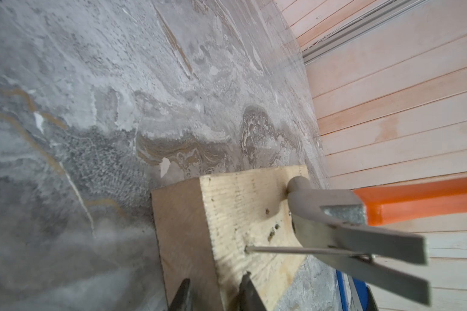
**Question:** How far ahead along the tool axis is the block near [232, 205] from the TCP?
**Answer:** 0.024 m.

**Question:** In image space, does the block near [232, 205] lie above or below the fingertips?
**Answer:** Above.

